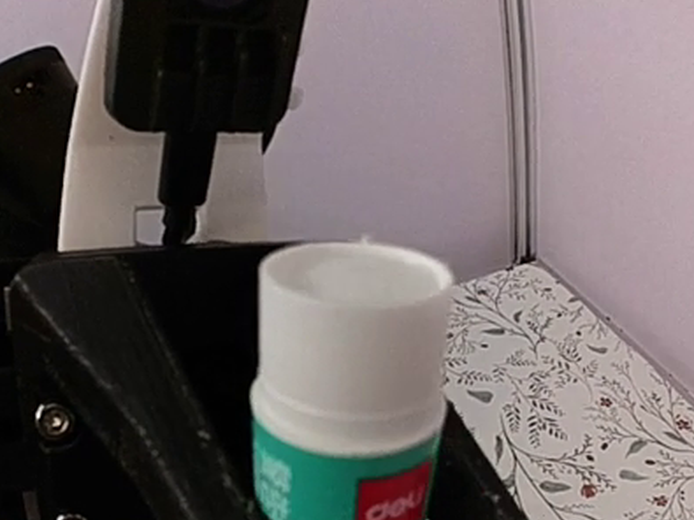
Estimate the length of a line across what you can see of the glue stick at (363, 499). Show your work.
Actual size ≈ 1.8 cm
Opposite edges: (256, 494), (427, 503)
Size in the image = √((427 - 256)² + (503 - 494)²) = 171 px
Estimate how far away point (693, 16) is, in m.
0.427
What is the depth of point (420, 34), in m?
0.682
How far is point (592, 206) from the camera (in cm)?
69.9
